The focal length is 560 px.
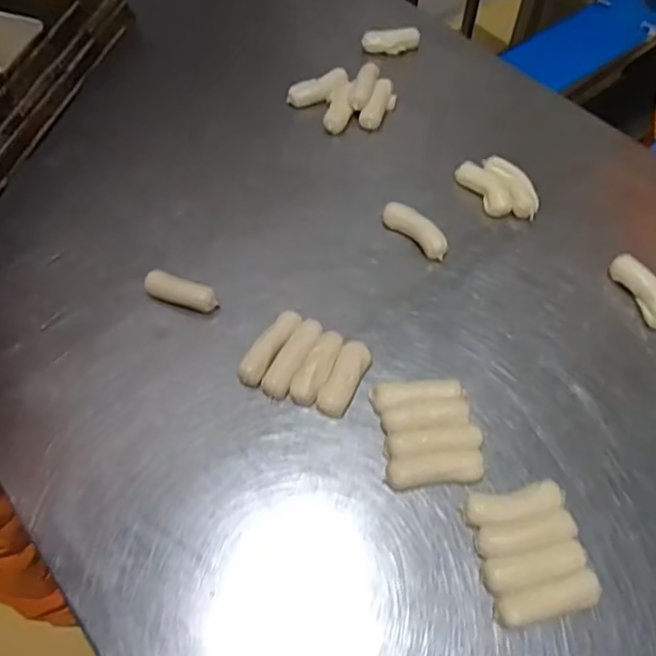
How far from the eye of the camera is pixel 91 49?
101.3cm

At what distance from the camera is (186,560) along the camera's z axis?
0.615 meters

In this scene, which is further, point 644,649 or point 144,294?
point 144,294

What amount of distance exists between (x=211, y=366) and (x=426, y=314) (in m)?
0.312

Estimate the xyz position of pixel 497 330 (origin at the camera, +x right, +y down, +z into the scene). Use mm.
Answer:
(239, 4, 795)

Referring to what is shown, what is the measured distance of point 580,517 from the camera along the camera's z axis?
64.6 cm

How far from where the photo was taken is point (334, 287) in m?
0.810

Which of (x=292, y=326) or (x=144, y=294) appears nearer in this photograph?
(x=292, y=326)

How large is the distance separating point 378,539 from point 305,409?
17.7 cm

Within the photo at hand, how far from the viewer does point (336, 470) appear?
668 mm

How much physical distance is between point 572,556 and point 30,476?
0.625m

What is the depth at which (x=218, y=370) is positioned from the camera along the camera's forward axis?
736 mm

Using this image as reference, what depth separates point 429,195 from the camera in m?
0.918

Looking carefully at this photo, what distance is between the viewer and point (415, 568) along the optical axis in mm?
614

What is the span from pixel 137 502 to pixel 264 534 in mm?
154

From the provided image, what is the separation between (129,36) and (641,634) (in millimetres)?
1248

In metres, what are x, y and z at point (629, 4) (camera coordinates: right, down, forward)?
(0.674, -0.723, 1.287)

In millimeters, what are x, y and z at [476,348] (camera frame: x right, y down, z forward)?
(205, 29, 776)

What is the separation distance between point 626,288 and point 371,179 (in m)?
0.415

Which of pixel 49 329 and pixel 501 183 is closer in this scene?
pixel 49 329

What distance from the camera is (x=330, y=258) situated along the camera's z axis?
839 millimetres

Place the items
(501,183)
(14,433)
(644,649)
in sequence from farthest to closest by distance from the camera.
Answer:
1. (501,183)
2. (14,433)
3. (644,649)

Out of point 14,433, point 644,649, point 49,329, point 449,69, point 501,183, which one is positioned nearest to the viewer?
point 644,649
